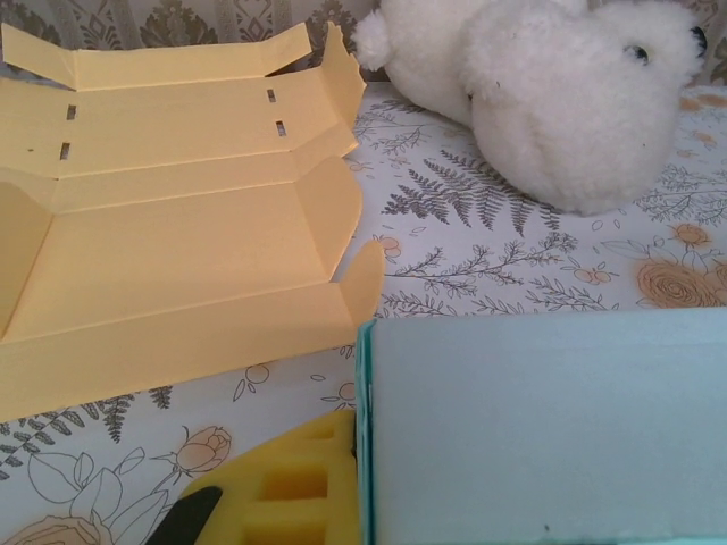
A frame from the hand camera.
which farther the surface at (453, 26) vs the surface at (412, 296) ... The surface at (453, 26)
camera depth of the surface at (306, 61) ... 425 millimeters
direct distance the surface at (384, 417)–the surface at (205, 132) ... 306 millimeters
depth margin the surface at (258, 170) over the surface at (445, 417) ... 228 millimeters
the surface at (384, 417) or the surface at (205, 132) in front ... The surface at (384, 417)
